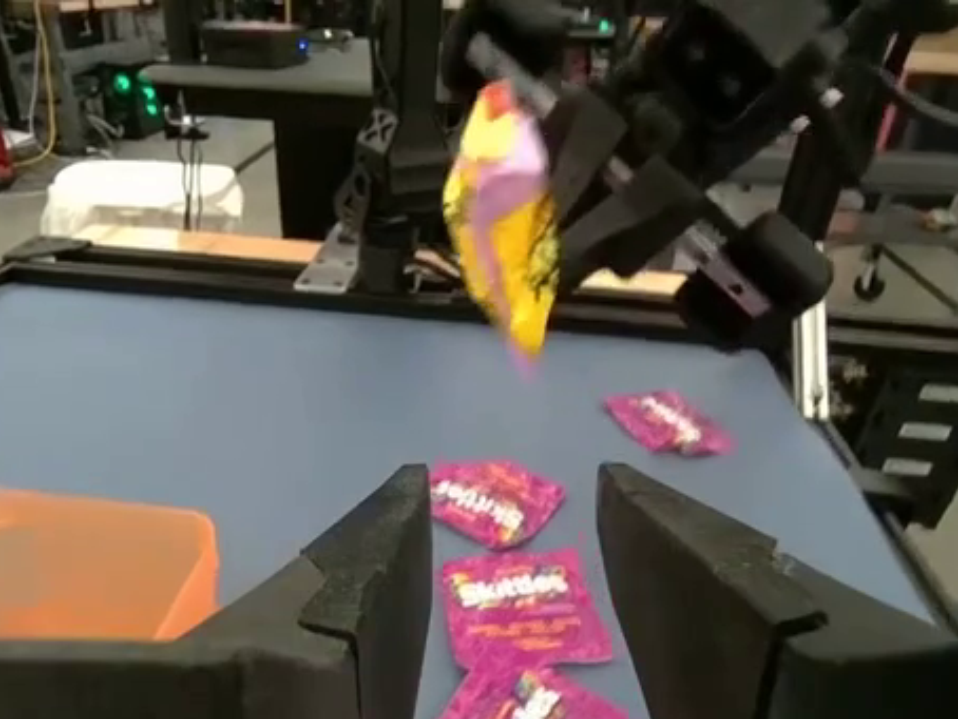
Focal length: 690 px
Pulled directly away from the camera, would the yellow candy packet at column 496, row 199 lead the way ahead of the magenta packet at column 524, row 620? no
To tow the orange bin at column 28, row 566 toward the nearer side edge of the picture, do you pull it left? yes
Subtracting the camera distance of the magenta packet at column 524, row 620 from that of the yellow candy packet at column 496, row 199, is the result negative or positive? negative
